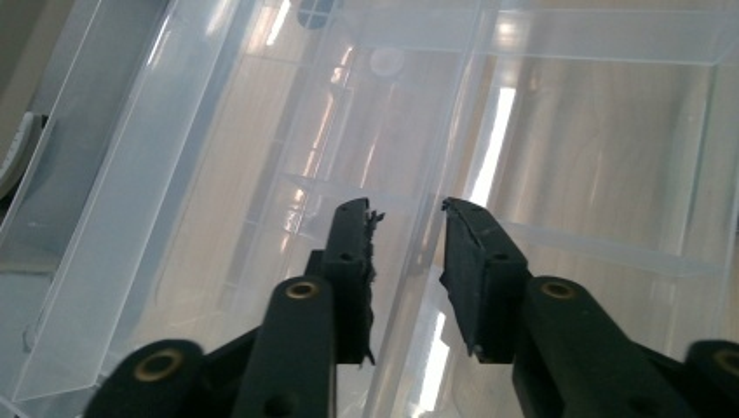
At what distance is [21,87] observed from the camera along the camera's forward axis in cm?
99.1
